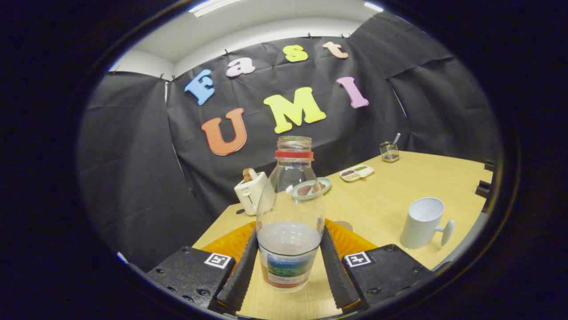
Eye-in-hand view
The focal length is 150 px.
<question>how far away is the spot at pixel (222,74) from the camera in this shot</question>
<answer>83 cm</answer>
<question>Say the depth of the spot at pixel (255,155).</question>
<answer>89 cm</answer>
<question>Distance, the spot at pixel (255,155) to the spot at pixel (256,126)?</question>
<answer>21 cm</answer>
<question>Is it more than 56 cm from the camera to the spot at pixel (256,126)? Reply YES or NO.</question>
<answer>YES</answer>
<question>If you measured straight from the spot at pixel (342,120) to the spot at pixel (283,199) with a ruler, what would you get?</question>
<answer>91 cm</answer>
